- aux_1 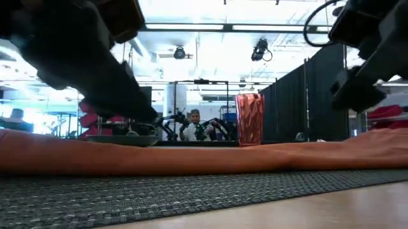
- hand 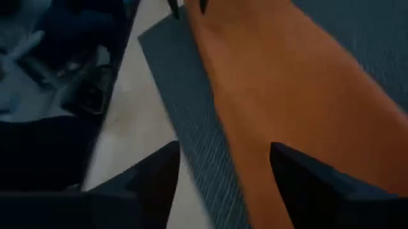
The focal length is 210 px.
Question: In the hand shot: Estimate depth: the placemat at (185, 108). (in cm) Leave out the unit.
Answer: 25.7

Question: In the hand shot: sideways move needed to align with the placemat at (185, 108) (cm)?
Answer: 3.5 left

